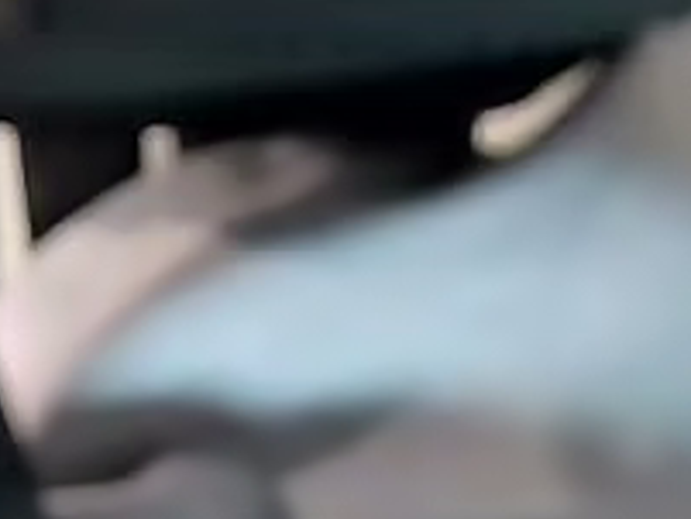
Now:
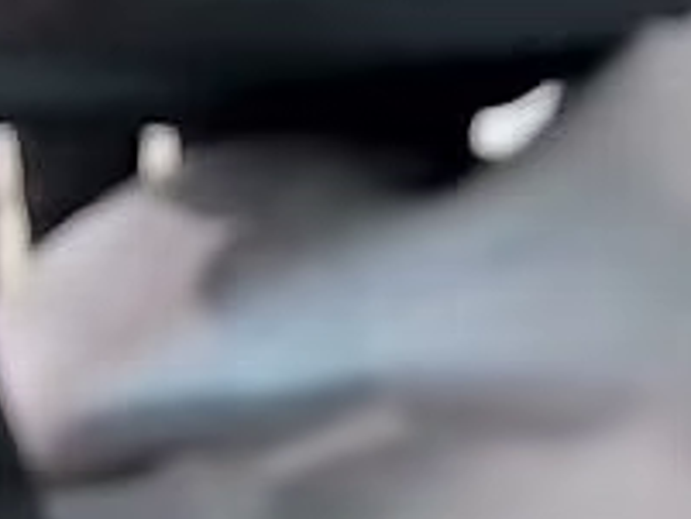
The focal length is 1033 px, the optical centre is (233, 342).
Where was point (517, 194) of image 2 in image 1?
moved
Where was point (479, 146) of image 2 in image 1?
moved
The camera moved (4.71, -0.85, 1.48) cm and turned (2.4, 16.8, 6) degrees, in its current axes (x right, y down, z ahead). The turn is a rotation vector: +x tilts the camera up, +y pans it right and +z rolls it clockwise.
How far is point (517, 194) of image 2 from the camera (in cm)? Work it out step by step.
Match in image 1: it moved, so can't triangulate
Depth by eye ≈ 9.2 cm
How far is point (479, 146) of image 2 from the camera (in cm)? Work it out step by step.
Match in image 1: it moved, so can't triangulate
Depth by eye ≈ 9.5 cm
